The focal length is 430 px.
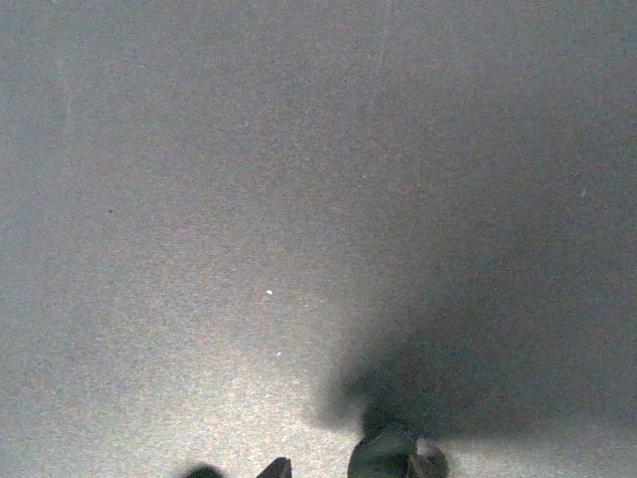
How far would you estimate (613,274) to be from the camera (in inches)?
4.11

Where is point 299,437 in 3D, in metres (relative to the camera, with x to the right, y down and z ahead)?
(-0.006, 0.058, 0.127)

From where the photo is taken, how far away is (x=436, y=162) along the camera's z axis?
0.114 metres

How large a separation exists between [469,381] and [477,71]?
0.083 meters

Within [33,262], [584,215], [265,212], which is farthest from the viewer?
[33,262]

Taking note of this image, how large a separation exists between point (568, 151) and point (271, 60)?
85 mm

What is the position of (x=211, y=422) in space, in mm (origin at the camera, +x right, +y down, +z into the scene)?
(-33, 57, 134)

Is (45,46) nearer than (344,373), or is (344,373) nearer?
(344,373)

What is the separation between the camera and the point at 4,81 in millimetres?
149

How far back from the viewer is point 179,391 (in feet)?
0.447

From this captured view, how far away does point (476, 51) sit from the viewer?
0.111 metres

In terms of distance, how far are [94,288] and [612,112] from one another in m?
0.159

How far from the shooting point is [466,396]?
11.4 cm

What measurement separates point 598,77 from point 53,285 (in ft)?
0.569

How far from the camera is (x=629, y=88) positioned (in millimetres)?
102

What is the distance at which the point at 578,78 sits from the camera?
10.5 cm

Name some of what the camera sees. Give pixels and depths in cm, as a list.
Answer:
- dark glossy bud [388, 451]: 10.7 cm

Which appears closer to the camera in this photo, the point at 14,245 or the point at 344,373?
the point at 344,373
